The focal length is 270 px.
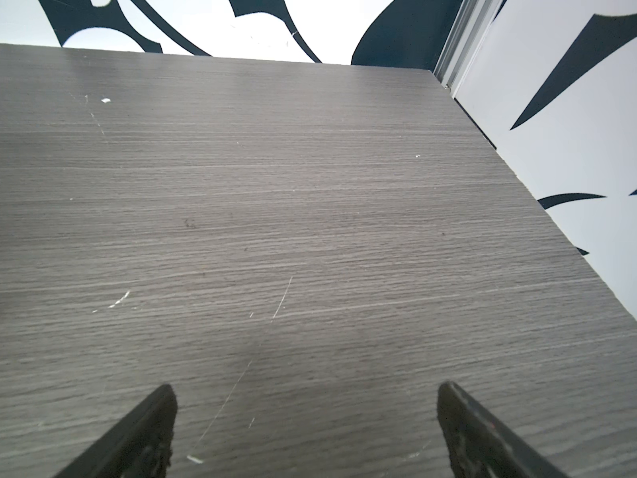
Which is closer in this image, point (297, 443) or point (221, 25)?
point (297, 443)

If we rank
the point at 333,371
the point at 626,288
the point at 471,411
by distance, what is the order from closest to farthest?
the point at 471,411, the point at 333,371, the point at 626,288

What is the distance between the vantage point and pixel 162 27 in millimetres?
338

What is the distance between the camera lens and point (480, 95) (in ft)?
1.308

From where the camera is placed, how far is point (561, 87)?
29.5 cm

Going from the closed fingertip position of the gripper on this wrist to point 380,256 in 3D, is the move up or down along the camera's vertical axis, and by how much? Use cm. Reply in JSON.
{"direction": "up", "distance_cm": 3.9}

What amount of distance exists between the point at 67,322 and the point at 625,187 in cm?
43.1

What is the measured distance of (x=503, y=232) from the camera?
0.744ft

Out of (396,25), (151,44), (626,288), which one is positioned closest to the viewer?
(626,288)

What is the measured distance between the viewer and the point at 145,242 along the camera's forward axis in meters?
0.173

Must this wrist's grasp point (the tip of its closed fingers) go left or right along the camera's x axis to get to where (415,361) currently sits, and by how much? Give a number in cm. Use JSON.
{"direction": "right", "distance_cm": 5.9}

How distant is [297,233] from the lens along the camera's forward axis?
19.5cm

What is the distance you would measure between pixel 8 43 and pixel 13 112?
18.8 centimetres

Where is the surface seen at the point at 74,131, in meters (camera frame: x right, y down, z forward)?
(-0.213, -0.088, 0.226)

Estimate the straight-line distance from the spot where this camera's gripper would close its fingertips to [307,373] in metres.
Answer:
0.050

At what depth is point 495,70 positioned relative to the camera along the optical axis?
373 millimetres

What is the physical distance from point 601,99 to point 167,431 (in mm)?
403

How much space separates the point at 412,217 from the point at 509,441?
0.572 ft

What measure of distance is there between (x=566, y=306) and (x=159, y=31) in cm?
50.2

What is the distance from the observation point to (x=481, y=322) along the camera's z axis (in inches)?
6.87

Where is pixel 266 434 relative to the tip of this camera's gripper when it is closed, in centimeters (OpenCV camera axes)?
(-2.0, 3.4, 3.0)

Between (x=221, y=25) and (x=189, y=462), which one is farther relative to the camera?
(x=221, y=25)

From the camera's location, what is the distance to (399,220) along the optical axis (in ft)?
0.716

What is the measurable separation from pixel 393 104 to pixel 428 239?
19.5 cm

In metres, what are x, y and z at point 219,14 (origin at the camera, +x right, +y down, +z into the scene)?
(-0.127, -0.269, 0.341)

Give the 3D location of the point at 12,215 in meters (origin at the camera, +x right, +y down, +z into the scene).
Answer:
(-0.204, -0.015, 0.170)

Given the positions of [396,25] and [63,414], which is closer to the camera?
[63,414]
